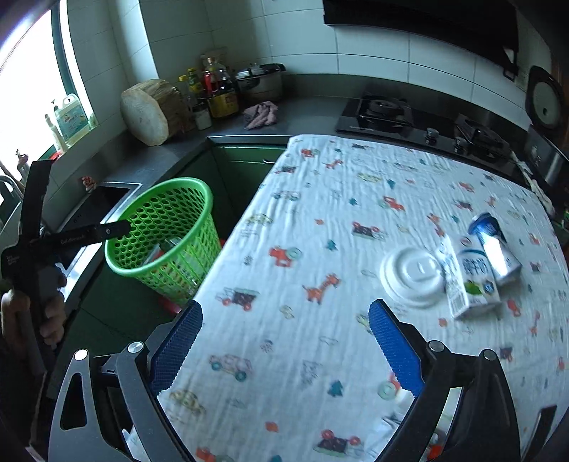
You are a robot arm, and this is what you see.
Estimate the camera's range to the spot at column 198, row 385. 19.9cm
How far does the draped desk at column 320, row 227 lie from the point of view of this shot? 32.5cm
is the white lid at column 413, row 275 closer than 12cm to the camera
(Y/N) N
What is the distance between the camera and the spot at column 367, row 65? 68.0cm
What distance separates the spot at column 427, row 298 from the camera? 21.7cm
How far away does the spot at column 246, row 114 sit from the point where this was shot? 73.0cm
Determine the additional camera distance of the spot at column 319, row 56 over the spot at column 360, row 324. 49.7cm
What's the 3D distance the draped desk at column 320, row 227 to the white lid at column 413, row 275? 15.2cm
